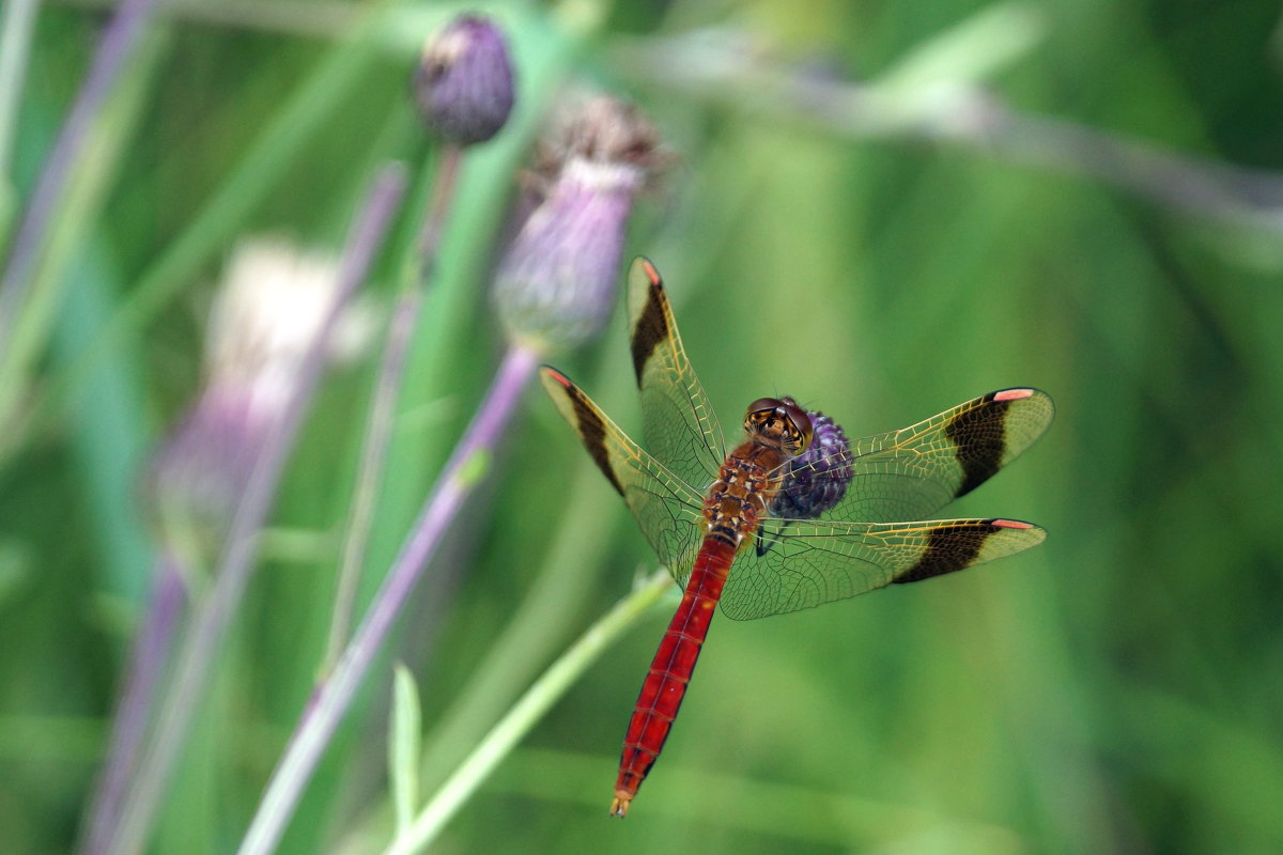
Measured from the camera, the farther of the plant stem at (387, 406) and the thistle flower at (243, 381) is the thistle flower.
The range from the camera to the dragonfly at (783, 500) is 12.2 cm.
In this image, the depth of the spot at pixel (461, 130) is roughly 12.1 cm.
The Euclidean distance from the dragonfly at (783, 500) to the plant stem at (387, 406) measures 3.0 cm.
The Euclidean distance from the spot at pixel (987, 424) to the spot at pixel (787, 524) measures 1.6 cm.
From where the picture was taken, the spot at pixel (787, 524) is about 12.2 cm away.
